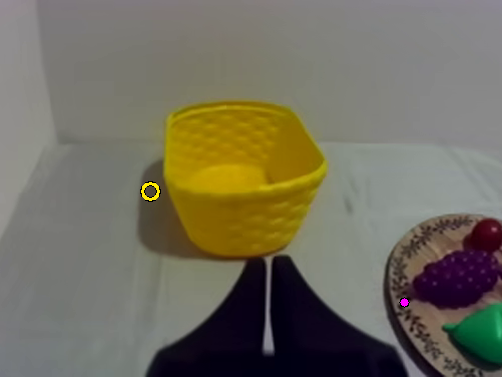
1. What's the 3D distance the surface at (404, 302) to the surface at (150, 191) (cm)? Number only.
40
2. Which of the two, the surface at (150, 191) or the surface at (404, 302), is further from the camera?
surface at (150, 191)
